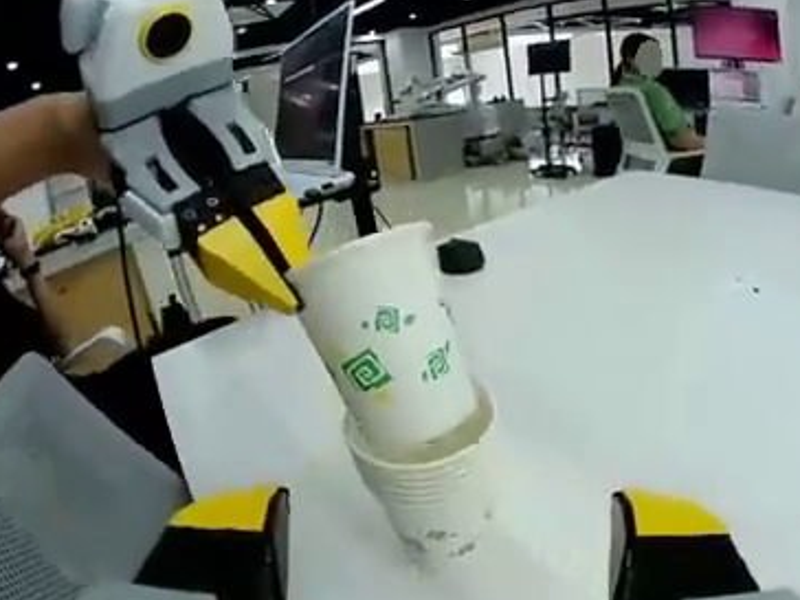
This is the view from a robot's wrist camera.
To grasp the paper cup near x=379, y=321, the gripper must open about two inches.
